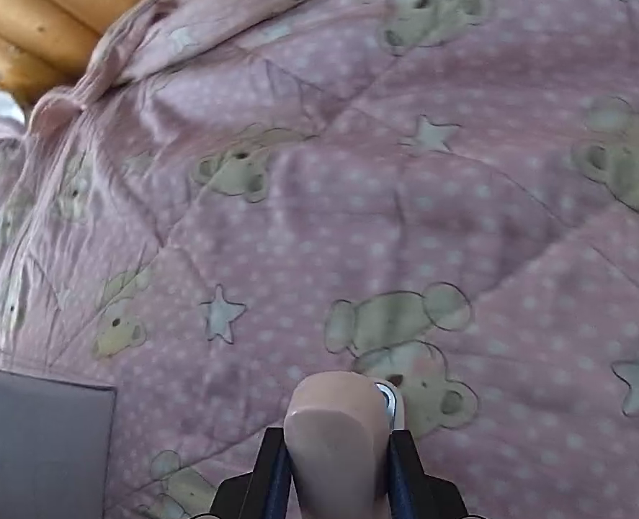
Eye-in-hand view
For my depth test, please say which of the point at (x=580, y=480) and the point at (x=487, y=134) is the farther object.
point at (x=487, y=134)
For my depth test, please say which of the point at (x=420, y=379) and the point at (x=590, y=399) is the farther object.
point at (x=420, y=379)
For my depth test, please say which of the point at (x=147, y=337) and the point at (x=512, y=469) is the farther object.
point at (x=147, y=337)
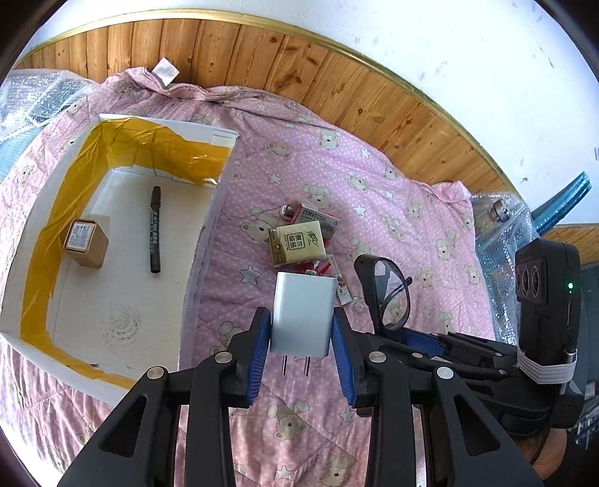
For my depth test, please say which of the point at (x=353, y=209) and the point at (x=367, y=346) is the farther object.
point at (x=353, y=209)
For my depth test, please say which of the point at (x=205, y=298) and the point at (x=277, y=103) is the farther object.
point at (x=277, y=103)
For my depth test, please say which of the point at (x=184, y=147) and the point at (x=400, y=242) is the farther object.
point at (x=400, y=242)
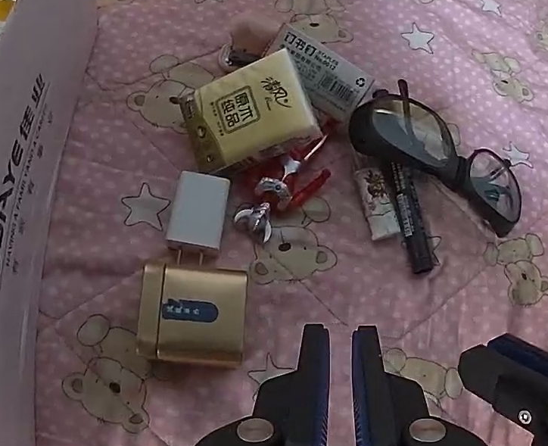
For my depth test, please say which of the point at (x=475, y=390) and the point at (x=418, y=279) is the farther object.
point at (x=418, y=279)
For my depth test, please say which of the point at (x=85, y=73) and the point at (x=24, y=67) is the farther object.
point at (x=85, y=73)
